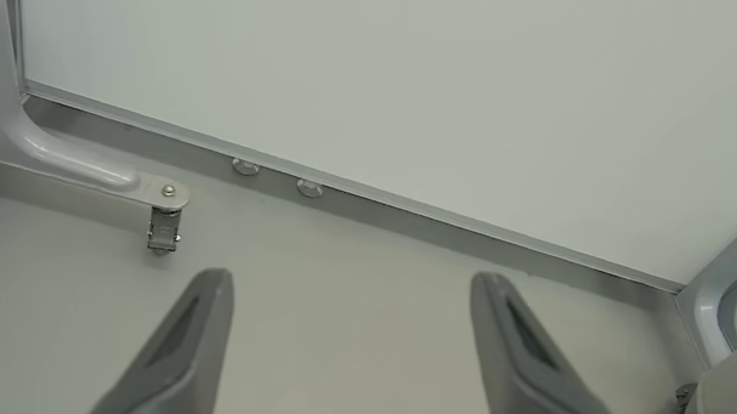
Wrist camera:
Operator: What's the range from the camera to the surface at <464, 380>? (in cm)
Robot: approx. 68.4 cm
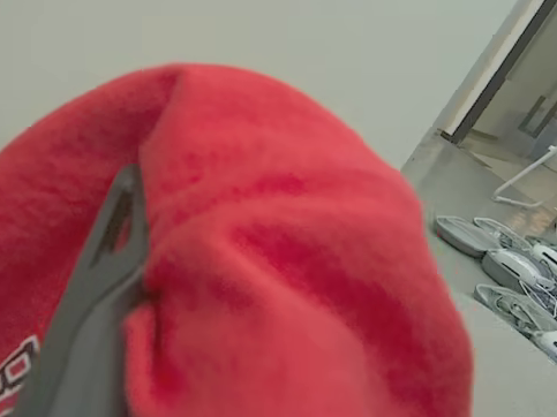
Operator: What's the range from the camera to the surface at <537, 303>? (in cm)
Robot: approx. 212.7 cm
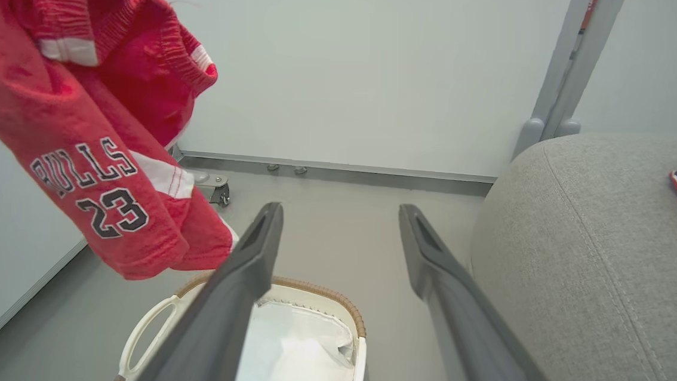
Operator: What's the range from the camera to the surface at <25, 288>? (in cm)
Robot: approx. 50.8 cm
